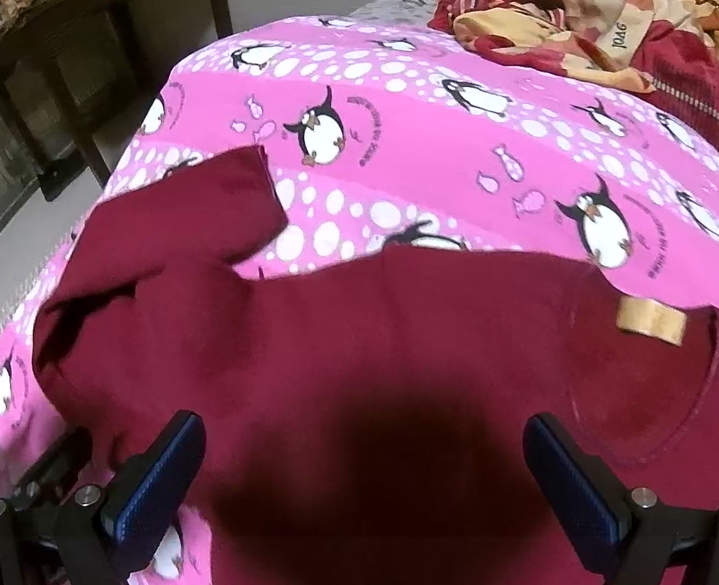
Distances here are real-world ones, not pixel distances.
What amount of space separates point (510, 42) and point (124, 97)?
7.432ft

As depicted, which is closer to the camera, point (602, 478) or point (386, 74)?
point (602, 478)

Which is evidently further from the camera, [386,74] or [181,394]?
[386,74]

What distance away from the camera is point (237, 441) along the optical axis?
0.170m

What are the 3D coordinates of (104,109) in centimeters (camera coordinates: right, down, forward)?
(-144.3, -104.4, 164.1)

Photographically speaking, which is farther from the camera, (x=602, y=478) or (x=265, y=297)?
(x=265, y=297)

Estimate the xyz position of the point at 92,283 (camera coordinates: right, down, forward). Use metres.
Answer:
(-0.168, -0.007, 0.201)

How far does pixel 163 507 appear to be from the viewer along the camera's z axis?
0.075 metres

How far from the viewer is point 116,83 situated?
1.647 m

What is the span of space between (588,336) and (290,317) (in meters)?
0.167

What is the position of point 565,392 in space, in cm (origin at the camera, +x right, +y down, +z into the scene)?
(10.7, 5.2, 17.6)

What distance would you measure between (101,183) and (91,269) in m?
1.282

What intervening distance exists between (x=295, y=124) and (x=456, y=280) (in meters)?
0.160

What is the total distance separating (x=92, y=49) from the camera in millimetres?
1389

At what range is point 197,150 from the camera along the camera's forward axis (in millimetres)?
278

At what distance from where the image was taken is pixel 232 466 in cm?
16.5

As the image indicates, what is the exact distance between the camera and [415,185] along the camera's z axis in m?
0.226

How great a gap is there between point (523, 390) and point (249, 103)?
27.6cm

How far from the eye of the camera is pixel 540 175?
206mm

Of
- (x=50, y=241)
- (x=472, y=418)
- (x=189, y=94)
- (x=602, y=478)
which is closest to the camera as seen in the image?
(x=602, y=478)

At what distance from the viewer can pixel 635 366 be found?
0.167m

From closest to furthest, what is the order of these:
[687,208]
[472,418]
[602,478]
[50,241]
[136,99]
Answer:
[602,478] < [472,418] < [687,208] < [50,241] < [136,99]

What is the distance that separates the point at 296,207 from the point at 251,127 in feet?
0.273
